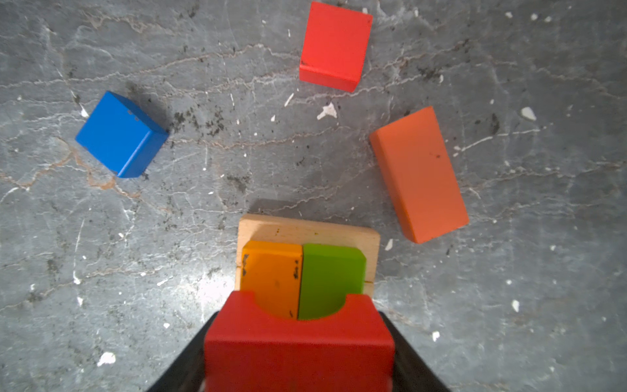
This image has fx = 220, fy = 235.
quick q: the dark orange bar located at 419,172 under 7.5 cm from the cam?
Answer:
No.
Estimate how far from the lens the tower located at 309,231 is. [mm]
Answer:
Around 116 mm.
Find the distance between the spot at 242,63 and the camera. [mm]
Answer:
Around 121 mm.
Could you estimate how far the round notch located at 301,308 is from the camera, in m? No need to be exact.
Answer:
Around 0.10 m.
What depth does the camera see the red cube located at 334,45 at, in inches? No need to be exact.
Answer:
Around 4 in.
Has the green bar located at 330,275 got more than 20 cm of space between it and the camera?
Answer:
No.
